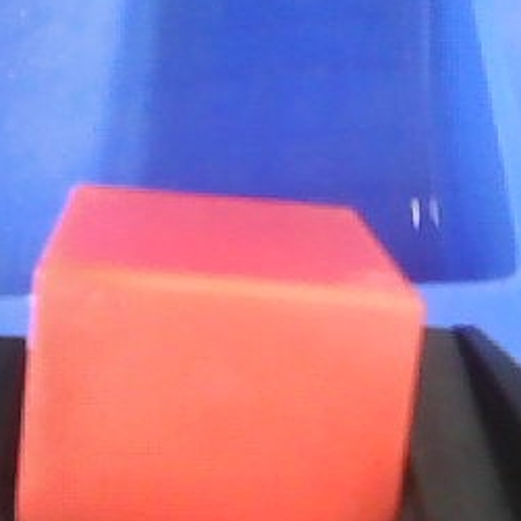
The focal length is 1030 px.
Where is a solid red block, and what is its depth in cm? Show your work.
Pixel: (225, 345)
Edge pixels: (26, 402), (407, 436)
Size in pixels = √((407 - 26)² + (436 - 402)²) = 383 px
True size ≈ 3.2 cm
Distance from the camera = focal length × true size / size in pixels = 1030 × 3.2 / 383 = 8.6 cm
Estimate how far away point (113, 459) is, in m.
0.09
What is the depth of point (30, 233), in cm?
40.7
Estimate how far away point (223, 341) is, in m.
0.09
